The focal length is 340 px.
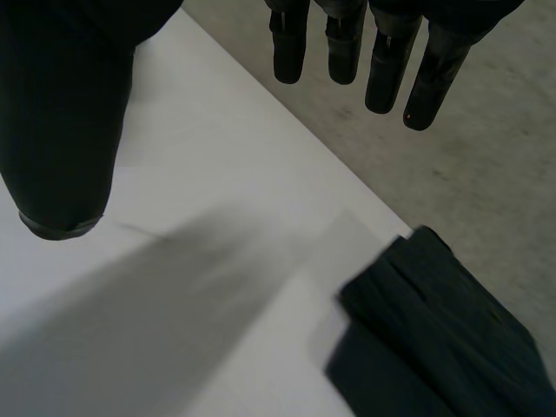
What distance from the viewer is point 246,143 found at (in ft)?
1.482

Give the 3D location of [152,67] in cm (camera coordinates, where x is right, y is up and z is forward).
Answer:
(-15.7, 17.7, 43.5)

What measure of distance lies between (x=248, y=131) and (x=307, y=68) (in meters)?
0.258

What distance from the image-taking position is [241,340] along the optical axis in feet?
0.766

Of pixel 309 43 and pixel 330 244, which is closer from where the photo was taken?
pixel 330 244

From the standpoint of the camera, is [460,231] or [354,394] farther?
[460,231]

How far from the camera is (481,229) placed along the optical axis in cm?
62.0

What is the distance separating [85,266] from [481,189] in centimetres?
62.8

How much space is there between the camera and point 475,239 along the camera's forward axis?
629mm

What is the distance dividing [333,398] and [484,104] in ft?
1.772

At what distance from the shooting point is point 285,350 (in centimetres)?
25.0

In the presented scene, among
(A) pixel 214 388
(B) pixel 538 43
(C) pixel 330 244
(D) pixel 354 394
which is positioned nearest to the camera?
(A) pixel 214 388

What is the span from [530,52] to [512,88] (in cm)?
5.4

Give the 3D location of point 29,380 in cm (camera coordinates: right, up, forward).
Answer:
(-10.9, -7.8, 15.1)

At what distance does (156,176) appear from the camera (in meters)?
0.295

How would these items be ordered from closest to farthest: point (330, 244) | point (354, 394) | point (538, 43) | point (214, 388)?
1. point (214, 388)
2. point (354, 394)
3. point (330, 244)
4. point (538, 43)

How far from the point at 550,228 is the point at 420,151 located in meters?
0.248

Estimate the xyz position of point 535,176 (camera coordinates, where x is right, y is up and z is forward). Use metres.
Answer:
(0.434, 0.048, 0.565)

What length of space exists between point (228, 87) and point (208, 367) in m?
0.466

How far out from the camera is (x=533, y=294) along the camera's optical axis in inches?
24.20

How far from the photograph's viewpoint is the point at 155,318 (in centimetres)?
20.6

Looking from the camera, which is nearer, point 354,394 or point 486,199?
point 354,394

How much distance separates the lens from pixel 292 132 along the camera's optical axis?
24.24 inches
